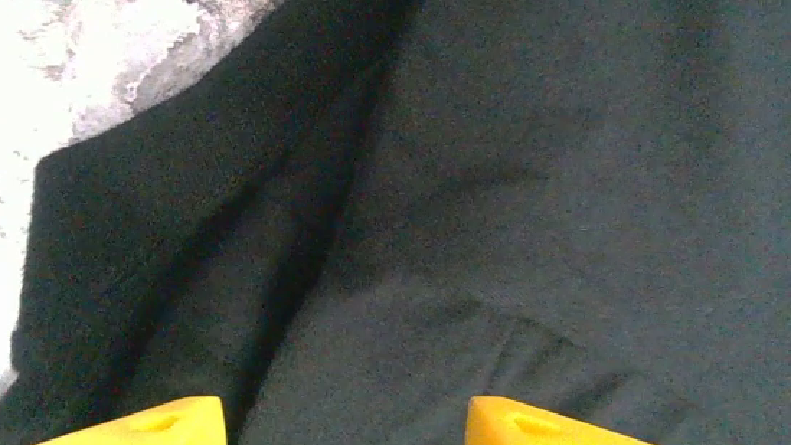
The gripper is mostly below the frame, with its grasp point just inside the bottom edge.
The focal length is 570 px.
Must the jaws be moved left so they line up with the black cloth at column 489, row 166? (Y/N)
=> N.
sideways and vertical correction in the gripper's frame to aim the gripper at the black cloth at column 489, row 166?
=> Right by 3.2 centimetres, up by 2.7 centimetres.
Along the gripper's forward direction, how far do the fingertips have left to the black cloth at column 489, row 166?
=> Approximately 5.1 centimetres.
